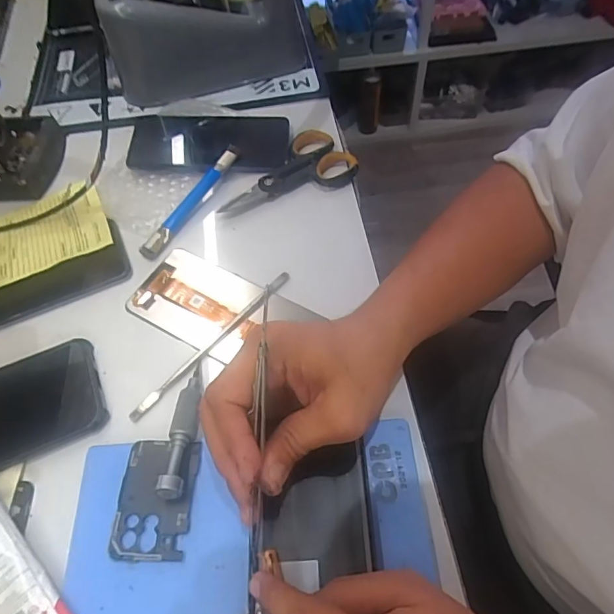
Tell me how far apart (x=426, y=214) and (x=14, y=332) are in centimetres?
122.9

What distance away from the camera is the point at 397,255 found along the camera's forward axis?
134.8 centimetres

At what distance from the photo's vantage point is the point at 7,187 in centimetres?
46.4

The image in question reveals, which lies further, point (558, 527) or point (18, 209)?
point (18, 209)

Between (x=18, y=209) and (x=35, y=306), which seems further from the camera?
(x=18, y=209)

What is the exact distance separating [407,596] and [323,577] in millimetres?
57

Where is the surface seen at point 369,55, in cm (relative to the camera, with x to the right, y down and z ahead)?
(17.7, -71.5, 130.6)

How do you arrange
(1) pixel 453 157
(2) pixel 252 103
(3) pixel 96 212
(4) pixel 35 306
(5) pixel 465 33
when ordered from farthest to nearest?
1. (1) pixel 453 157
2. (5) pixel 465 33
3. (2) pixel 252 103
4. (3) pixel 96 212
5. (4) pixel 35 306

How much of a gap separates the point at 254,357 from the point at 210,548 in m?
0.128

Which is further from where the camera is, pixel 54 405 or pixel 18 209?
pixel 18 209

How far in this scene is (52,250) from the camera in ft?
1.369

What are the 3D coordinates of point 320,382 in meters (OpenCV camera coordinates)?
(0.008, 0.043, 0.267)

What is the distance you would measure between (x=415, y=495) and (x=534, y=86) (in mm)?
1647

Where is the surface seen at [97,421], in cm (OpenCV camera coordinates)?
(-14.9, 8.2, 34.3)

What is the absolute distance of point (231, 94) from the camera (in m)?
0.522

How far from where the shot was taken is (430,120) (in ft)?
5.027

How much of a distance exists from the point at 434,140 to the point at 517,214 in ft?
4.279

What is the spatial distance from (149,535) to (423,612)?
0.549ft

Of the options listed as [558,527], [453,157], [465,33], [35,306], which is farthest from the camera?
[453,157]

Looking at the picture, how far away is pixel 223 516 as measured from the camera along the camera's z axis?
30.5 cm

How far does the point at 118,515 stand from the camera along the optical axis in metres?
0.306

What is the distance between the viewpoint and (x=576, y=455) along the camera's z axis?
0.319 metres

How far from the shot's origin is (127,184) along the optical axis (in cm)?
46.0
